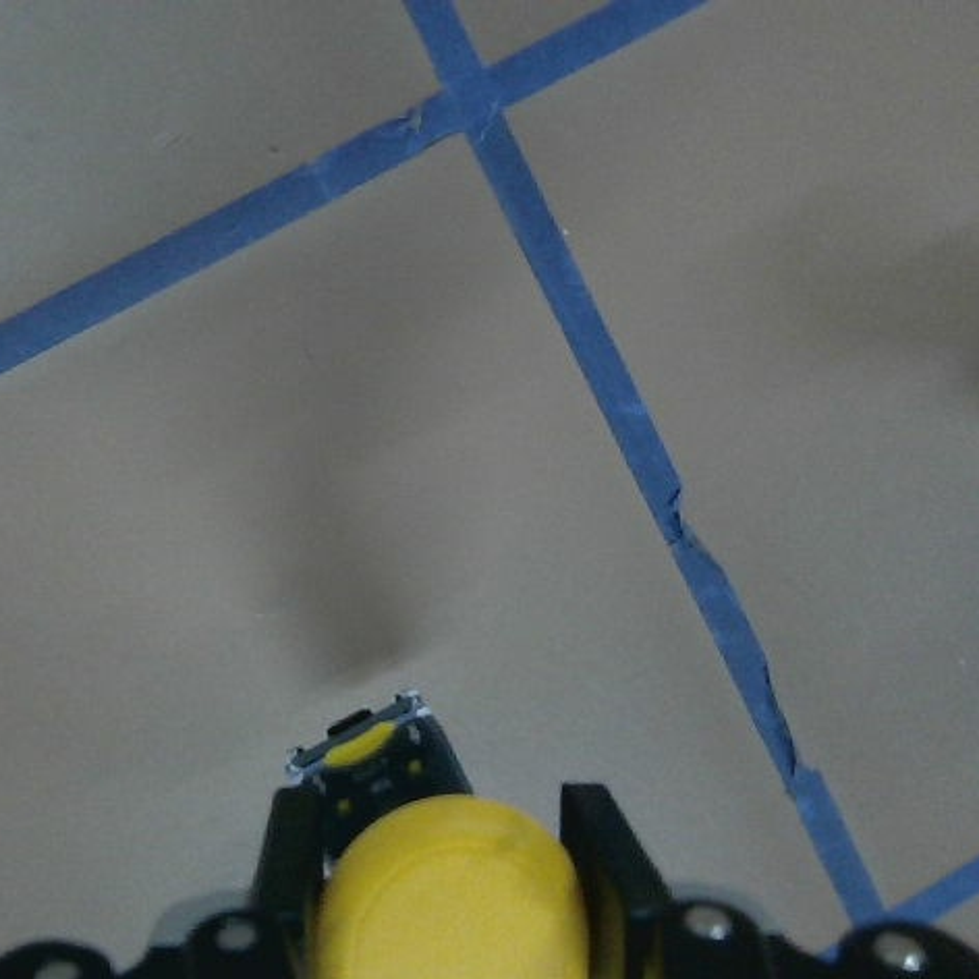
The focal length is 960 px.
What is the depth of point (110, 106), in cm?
21.3
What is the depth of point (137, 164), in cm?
21.5
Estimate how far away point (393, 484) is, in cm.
23.0
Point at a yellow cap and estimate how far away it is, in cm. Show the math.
Position in the image: (455, 897)
Opposite edges: (324, 894), (579, 894)
Size in the image = 579 - 324 = 255 px
Real size ~ 3.5 cm
Depth = focal length * real size / size in the image = 960 * 3.5 / 255 = 13.2 cm
